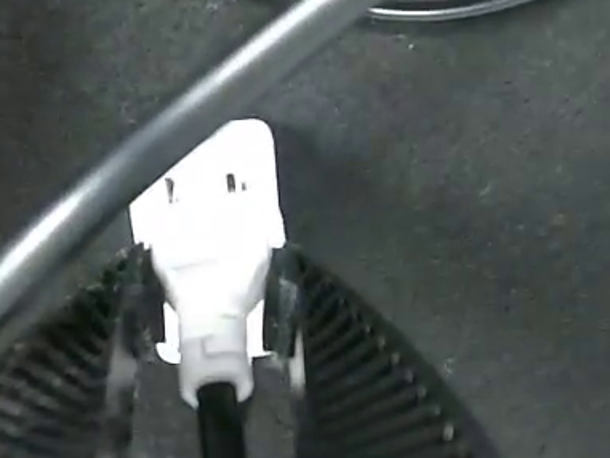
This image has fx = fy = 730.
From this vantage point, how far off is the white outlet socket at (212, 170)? 5.1 inches
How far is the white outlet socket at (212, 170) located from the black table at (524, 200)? 2.9 inches
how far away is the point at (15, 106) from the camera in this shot 5.8 inches
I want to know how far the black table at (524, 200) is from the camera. 6.5 inches
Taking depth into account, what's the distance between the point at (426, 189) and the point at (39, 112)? 3.4 inches
